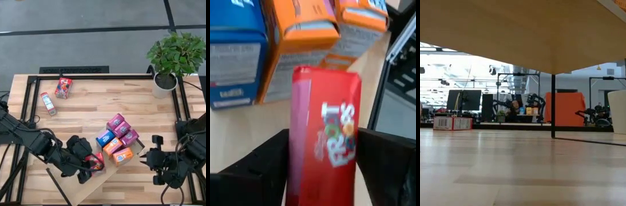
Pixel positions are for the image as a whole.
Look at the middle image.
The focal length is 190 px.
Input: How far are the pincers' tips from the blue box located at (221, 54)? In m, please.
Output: 0.07 meters.
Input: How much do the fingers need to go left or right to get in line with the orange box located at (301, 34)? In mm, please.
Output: Left: 11 millimeters.
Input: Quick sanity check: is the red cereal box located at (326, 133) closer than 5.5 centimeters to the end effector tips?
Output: Yes.
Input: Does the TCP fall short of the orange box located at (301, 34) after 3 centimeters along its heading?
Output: No.
